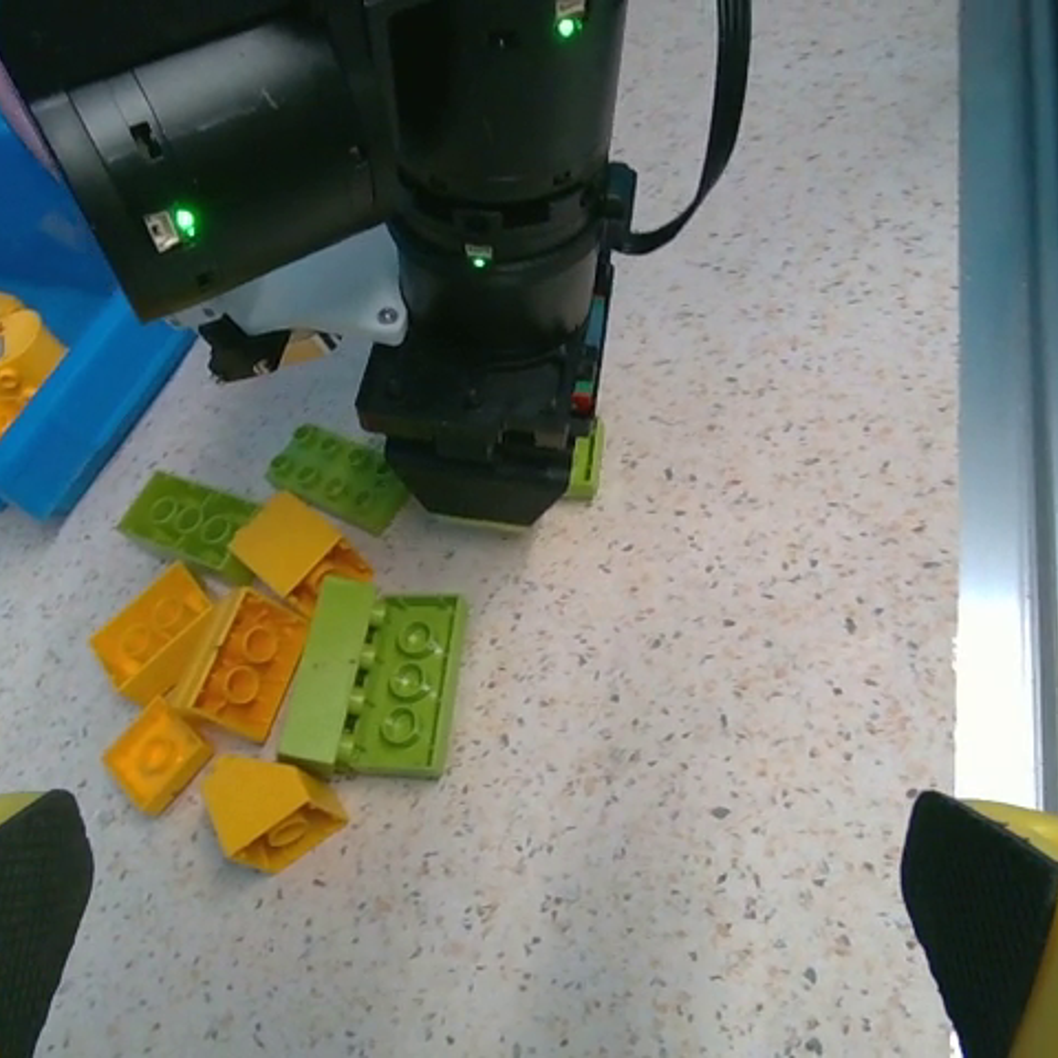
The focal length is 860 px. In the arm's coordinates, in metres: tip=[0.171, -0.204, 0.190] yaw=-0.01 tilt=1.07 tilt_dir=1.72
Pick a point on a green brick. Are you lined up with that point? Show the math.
Green brick: pixel (322, 695)
Spot straight below the gripper: (681, 987)
Error right in the image ~ -0.104 m
Error up in the image ~ 0.085 m
Image right, in the arm's axes = (cos(yaw), sin(yaw)) = (cos(-0.01), sin(-0.01)) = (1.000, -0.010)
Image up, in the arm's axes = (-sin(yaw), cos(yaw)) = (0.010, 1.000)
Move = error right * image right + error up * image up = -0.104 * (1.000, -0.010) + 0.085 * (0.010, 1.000) = (-0.103, 0.086) m
Goal = tip + move = (0.171, -0.204) + (-0.103, 0.086) = (0.068, -0.118) m
Length of the move = sqrt((-0.103)**2 + 0.086**2) = 0.134 m
Lined up (within 0.02 m)? 0.134 >= 0.02, so no
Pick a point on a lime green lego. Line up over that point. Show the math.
Lime green lego: pixel (322, 468)
Spot straight below the gripper: (681, 987)
Error right in the image ~ -0.127 m
Error up in the image ~ 0.196 m
Image right, in the arm's axes = (cos(yaw), sin(yaw)) = (cos(-0.01), sin(-0.01)) = (1.000, -0.010)
Image up, in the arm's axes = (-sin(yaw), cos(yaw)) = (0.010, 1.000)
Move = error right * image right + error up * image up = -0.127 * (1.000, -0.010) + 0.196 * (0.010, 1.000) = (-0.125, 0.197) m
Goal = tip + move = (0.171, -0.204) + (-0.125, 0.197) = (0.046, -0.007) m
Length of the move = sqrt((-0.125)**2 + 0.197**2) = 0.233 m
Lined up before moving (within 0.02 m)? 0.233 >= 0.02, so no
